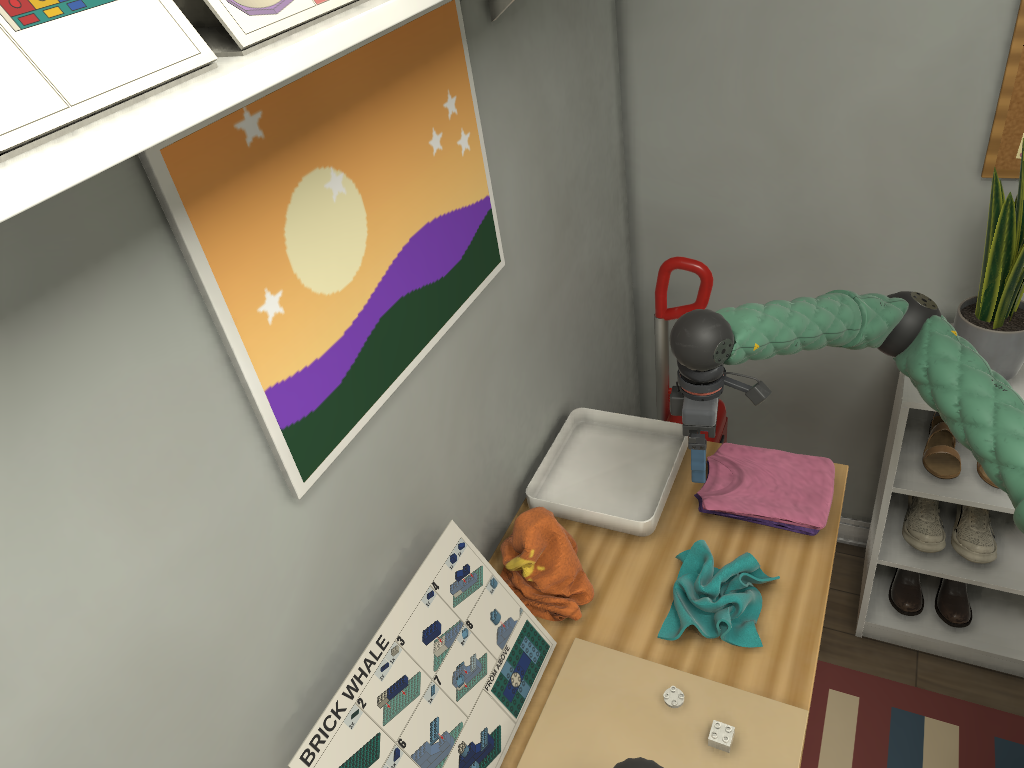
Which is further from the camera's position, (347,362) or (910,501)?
(910,501)

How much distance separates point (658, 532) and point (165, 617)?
94.2 centimetres

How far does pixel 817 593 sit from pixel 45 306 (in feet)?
3.998

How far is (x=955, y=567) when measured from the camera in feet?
5.957

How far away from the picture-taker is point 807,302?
1180 mm

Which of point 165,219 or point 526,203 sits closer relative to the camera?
point 165,219

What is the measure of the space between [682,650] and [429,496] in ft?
1.619

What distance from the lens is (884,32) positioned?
4.904 ft

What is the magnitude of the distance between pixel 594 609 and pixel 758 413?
3.440ft

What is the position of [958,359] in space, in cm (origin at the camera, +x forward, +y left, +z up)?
(120.3, -71.0, 3.9)

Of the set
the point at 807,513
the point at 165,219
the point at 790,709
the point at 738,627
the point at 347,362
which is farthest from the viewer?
the point at 807,513

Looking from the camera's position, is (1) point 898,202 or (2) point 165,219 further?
(1) point 898,202

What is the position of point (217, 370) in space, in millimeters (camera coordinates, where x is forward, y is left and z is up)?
(798, 310, 14)

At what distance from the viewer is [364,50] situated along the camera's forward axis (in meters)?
0.917

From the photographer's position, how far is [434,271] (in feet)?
3.715

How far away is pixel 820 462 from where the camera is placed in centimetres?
149.8

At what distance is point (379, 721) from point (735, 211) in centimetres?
140.2

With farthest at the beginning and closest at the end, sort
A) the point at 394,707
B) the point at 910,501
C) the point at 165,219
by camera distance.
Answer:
the point at 910,501
the point at 394,707
the point at 165,219

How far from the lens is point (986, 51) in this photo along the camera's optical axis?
1.444 m

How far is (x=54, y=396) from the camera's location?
2.102 feet

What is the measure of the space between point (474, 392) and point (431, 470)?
0.172 metres

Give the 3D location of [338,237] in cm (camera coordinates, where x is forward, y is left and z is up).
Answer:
(92.3, 21.2, 17.9)

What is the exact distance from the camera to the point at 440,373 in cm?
121.7
